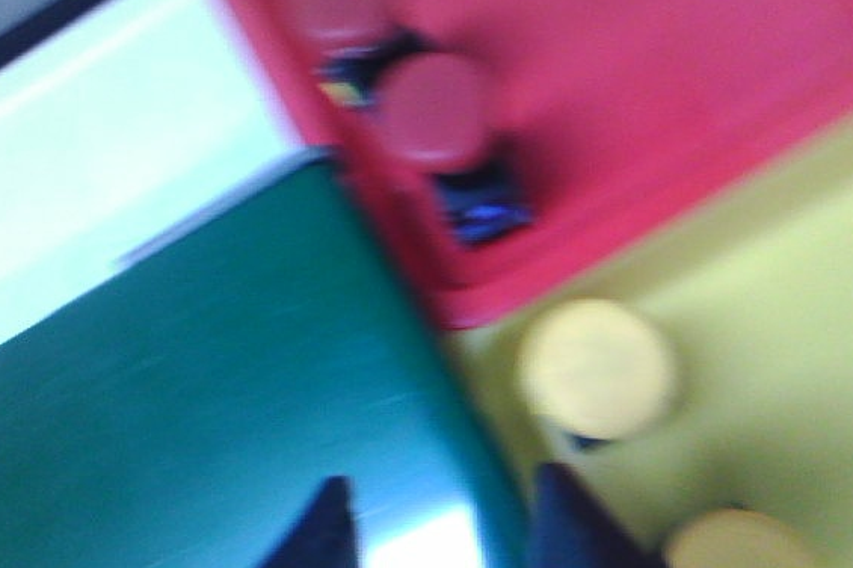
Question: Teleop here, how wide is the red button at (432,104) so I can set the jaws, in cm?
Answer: about 3.2 cm

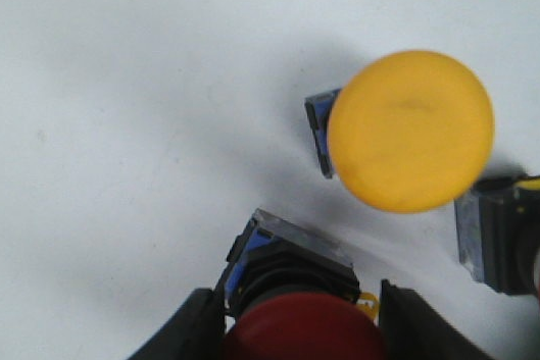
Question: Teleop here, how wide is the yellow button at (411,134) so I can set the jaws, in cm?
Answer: about 3.7 cm

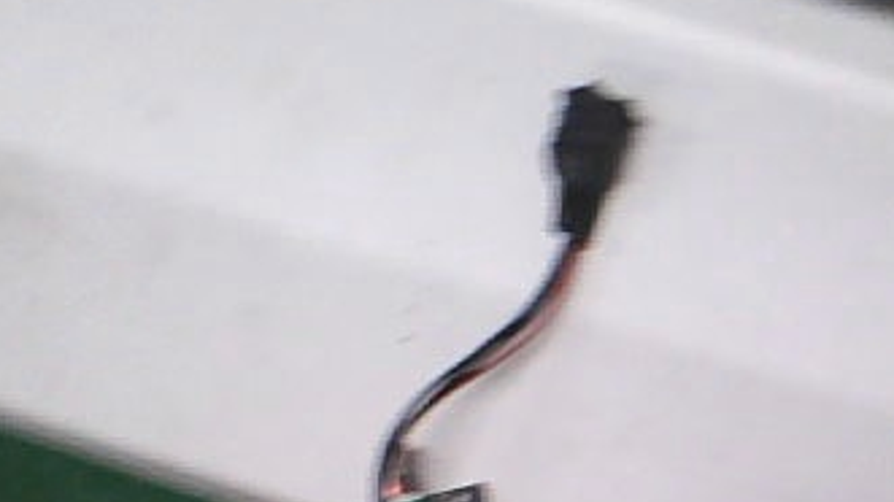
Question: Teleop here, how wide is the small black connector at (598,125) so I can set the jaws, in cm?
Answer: about 1.8 cm

